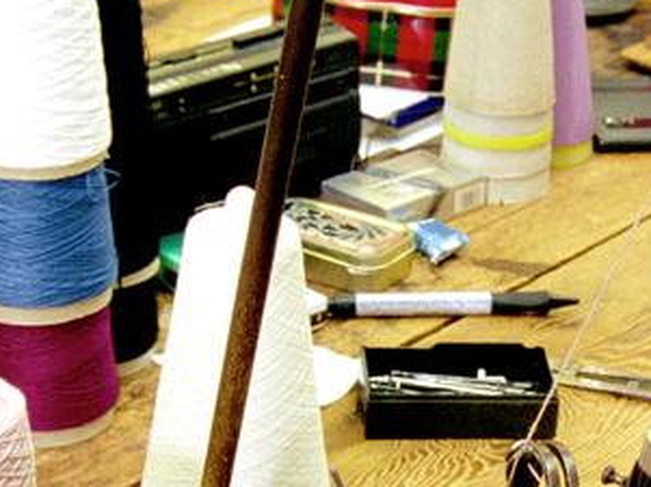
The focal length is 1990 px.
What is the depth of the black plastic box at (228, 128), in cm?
156.2
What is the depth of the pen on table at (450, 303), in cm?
155.9
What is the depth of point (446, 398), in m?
1.404
